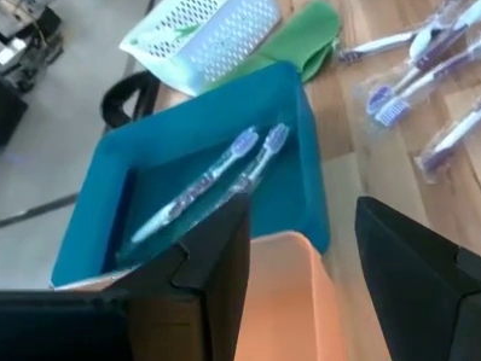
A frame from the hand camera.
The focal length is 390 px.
(1) Which side of the fingers is the toothbrush at (244, 143) on, and how far over?
Solution: Maybe 3.8 cm to the left.
(2) How far ahead, along the approach direction, is the toothbrush at (244, 143) from the gripper fingers?
Solution: Roughly 29.9 cm ahead of the tips.
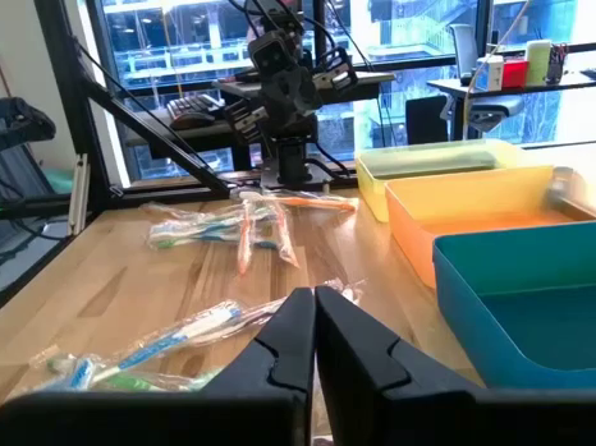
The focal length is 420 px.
(3) Which side of the fingers is the blue tray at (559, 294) on, and how far over?
Solution: Maybe 26.0 cm to the right.
(4) How far ahead, along the approach direction, is the blue tray from the gripper fingers?
Solution: Roughly 25.7 cm ahead of the tips.
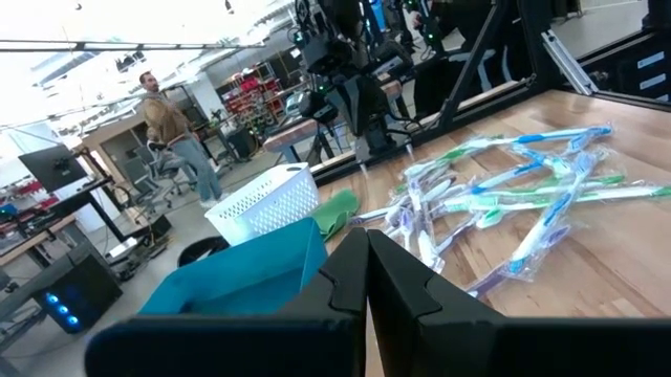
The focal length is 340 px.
(5) Which side of the fingers is the toothbrush at (585, 160) on, and how far over?
Solution: Maybe 27.3 cm to the right.
(6) How far ahead, along the approach direction, is the toothbrush at (585, 160) from the gripper fingers?
Solution: Roughly 28.0 cm ahead of the tips.
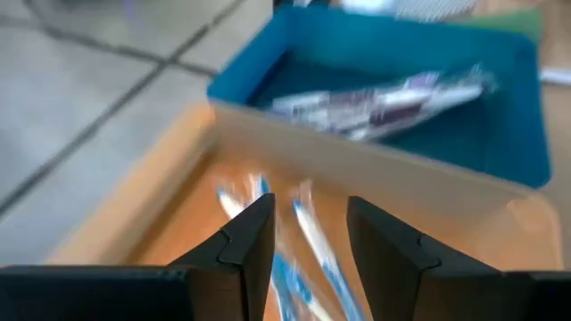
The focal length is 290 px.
(7) Which side of the fingers is the blue tray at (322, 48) on, and how far over?
Solution: Maybe 3.2 cm to the right.
(8) How far ahead, along the approach direction, is the blue tray from the gripper fingers?
Solution: Roughly 28.7 cm ahead of the tips.
